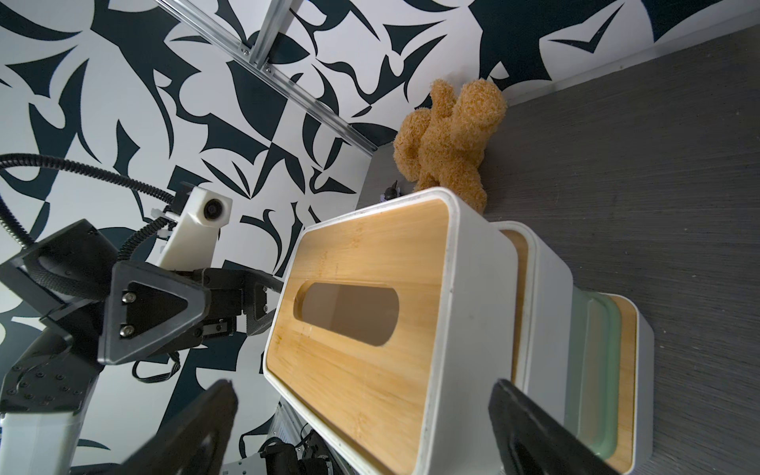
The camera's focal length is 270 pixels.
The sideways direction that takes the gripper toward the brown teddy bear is right.
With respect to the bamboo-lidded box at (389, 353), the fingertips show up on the left side of the frame.
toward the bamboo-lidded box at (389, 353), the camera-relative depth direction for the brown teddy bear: closer
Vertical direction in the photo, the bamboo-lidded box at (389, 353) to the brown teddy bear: up.
